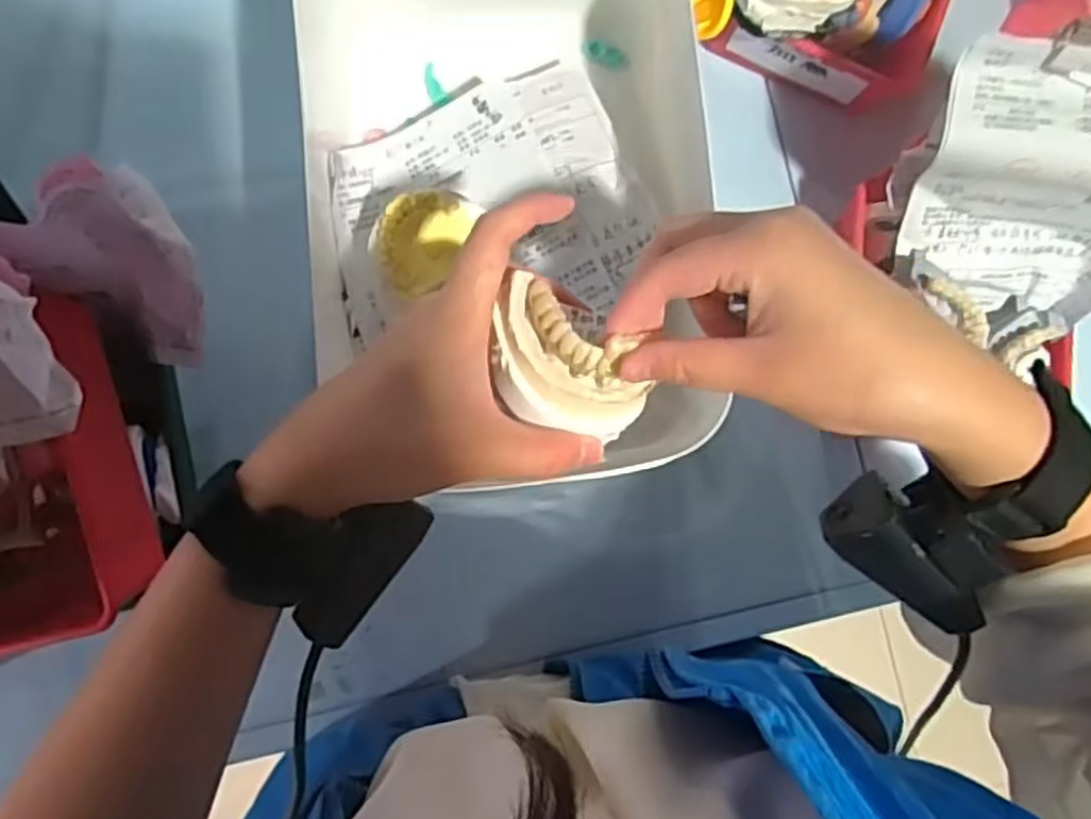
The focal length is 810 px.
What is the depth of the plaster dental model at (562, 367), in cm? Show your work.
Opposite edges: (493, 311), (643, 410)
Physical size ≈ 7.3 cm
Size in the image = √((643 - 493)² + (410 - 311)²) = 180 px
Depth = focal length · physical size / size in the image = 810 · 7.3 / 180 = 32.9 cm
